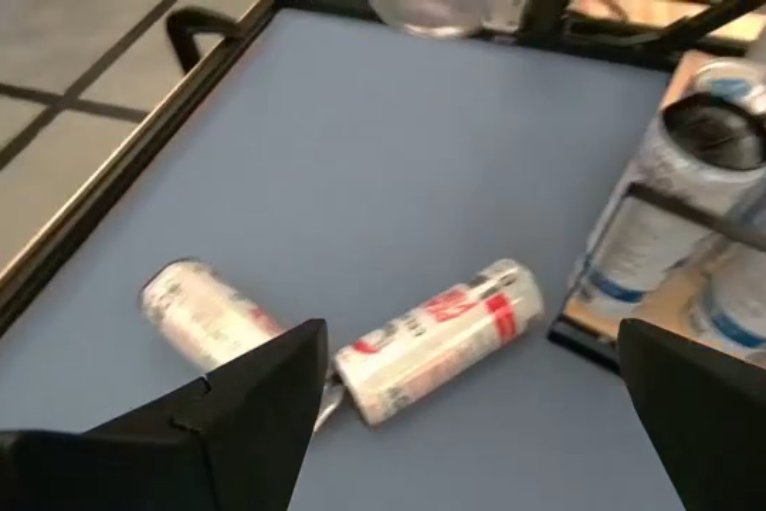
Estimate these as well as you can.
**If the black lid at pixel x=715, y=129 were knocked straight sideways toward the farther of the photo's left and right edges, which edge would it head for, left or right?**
Left.

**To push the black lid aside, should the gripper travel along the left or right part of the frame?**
Right.

